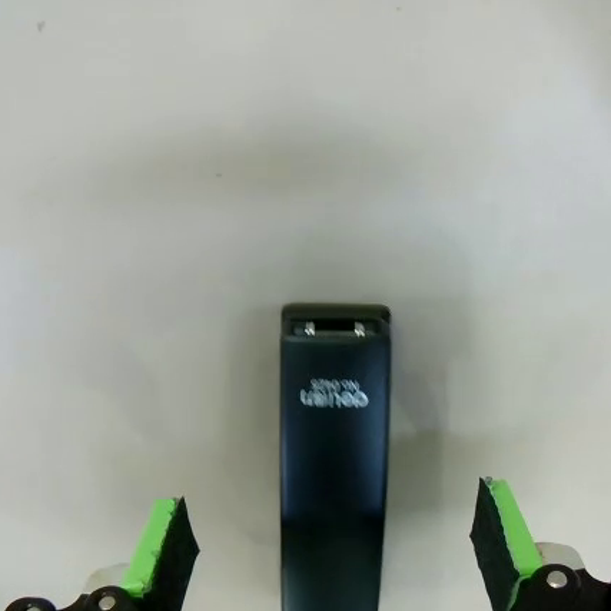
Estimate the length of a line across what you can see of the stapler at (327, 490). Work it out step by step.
Physical span ≈ 2.8 cm
Edge pixels: (281, 490), (387, 490)
Span in the image = 387 - 281 = 106 px
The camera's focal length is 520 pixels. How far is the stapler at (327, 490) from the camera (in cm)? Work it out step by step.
Depth = focal length · physical span / span in the image = 520 · 2.8 / 106 = 13.7 cm
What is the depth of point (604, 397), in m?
0.16
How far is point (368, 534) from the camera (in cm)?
13.5
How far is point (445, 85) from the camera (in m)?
0.14
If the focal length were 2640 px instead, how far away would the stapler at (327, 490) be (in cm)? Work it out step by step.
Depth = focal length · physical span / span in the image = 2640 · 2.8 / 106 = 69.7 cm
